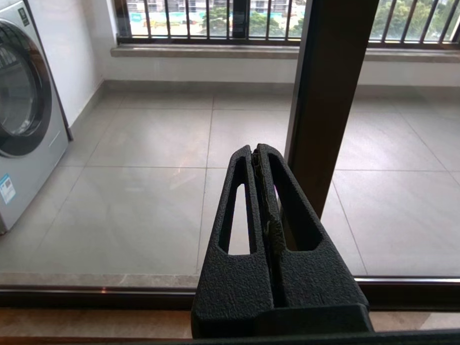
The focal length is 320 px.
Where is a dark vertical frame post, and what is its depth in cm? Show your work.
Pixel: (335, 37)
Edges: (294, 85), (352, 100)
Size in the image = sqrt((352 - 294)^2 + (100 - 85)^2) = 60 px
True size ≈ 10.3 cm
Distance from the camera = focal length * true size / size in the image = 320 * 10.3 / 60 = 54.9 cm
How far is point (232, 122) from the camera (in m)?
1.897
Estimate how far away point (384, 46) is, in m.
2.087
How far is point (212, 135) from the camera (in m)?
1.792
